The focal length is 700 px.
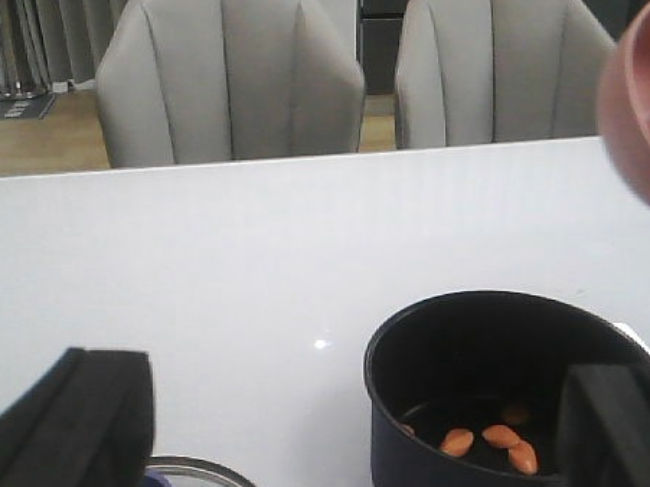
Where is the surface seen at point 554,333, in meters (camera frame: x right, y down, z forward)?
(0.148, 0.058, 0.452)

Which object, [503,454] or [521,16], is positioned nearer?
[503,454]

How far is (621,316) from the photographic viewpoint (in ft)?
1.978

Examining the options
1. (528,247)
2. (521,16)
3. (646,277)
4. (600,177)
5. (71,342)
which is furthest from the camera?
(521,16)

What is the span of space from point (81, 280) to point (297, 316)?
0.696 feet

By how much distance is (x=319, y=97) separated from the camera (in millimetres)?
1328

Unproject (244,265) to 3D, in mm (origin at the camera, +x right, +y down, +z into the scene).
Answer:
(-78, 22, 693)

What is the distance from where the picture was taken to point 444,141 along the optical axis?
54.89 inches

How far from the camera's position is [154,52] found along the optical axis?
4.273 ft

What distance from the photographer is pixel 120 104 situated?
4.096 feet

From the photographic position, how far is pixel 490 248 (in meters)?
0.718

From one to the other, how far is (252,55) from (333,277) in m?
0.801

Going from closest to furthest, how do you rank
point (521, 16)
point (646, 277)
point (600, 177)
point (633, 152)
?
point (633, 152)
point (646, 277)
point (600, 177)
point (521, 16)

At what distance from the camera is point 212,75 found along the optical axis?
1.359m

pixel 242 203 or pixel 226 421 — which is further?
pixel 242 203

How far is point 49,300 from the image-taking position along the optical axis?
0.643m

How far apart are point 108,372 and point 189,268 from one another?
1.965 feet

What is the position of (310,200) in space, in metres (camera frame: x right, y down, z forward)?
(-0.017, -0.050, 0.825)

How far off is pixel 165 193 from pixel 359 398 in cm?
42.7

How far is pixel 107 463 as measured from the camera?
8.7 cm

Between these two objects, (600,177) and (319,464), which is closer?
(319,464)

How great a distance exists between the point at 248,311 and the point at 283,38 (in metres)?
0.846

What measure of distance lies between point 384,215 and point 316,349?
25.8 centimetres
